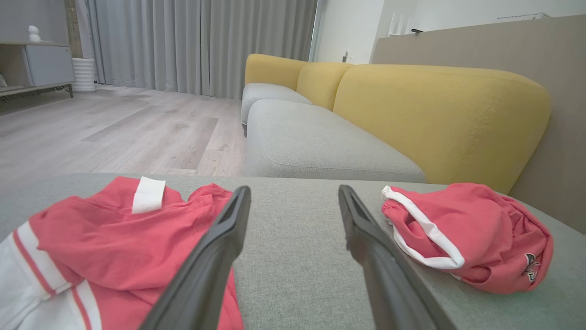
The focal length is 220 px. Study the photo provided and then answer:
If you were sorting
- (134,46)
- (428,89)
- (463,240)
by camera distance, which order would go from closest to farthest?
1. (463,240)
2. (428,89)
3. (134,46)

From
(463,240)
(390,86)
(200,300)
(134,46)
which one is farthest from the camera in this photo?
(134,46)

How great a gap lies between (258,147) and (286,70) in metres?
2.19

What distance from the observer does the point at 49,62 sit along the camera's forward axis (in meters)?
1.76

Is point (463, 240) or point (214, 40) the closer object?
point (463, 240)

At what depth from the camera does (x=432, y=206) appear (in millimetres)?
278

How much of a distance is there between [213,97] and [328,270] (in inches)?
137.45

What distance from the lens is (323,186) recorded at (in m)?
0.43

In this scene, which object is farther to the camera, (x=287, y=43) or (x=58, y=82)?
(x=287, y=43)

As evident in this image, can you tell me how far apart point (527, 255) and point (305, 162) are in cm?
46.1

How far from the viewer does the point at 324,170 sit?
24.35 inches

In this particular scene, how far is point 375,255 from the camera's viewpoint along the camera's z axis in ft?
0.23

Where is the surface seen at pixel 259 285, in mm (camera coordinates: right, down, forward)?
(-30, 102, 205)

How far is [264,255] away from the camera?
0.779 feet

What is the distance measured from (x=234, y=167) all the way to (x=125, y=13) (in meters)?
3.04

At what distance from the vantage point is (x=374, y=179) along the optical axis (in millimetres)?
658

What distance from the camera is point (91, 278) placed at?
15.6 cm

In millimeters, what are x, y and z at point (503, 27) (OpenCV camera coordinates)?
(831, -584, 826)

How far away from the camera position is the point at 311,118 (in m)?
1.03

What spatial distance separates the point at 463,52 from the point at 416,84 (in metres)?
0.39

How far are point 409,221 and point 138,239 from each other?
302 millimetres

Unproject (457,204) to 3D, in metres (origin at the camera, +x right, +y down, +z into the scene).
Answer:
(0.208, 0.037, 0.276)

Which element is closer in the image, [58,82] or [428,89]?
[428,89]
